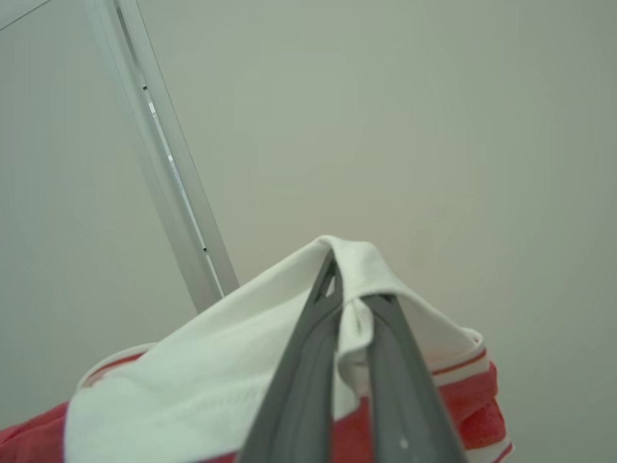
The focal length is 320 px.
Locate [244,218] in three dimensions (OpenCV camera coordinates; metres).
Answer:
(-0.093, -0.018, 0.480)

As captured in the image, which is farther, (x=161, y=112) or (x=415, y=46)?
(x=161, y=112)

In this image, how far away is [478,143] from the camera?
1.304 ft

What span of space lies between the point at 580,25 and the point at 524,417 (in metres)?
0.526

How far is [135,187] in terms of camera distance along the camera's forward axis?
492 millimetres

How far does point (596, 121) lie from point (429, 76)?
22.1 centimetres

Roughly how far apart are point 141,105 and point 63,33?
0.569 feet

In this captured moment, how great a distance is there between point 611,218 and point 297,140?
432 mm

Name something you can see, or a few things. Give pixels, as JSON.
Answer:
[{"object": "white panel", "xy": [187, 386]}]

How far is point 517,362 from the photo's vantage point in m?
0.407

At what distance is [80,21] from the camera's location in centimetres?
49.5

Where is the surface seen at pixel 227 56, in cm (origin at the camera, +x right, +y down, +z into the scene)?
(-11.6, -25.1, 46.3)

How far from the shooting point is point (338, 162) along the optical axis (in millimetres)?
441

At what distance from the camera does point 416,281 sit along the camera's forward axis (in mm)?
430

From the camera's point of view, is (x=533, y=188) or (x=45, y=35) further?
(x=45, y=35)

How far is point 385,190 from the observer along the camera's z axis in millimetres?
430

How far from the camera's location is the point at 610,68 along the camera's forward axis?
1.146ft

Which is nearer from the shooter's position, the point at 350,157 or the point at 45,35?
the point at 350,157
